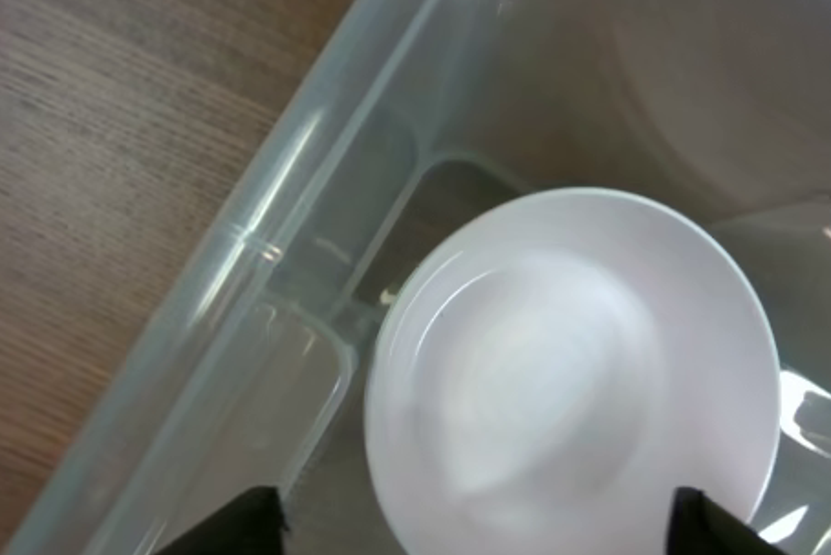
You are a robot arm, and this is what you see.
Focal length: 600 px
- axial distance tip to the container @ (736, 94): 65 mm
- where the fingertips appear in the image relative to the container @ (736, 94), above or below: Below
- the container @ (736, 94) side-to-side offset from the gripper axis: Right 57 mm
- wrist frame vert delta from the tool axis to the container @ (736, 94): Up 57 mm
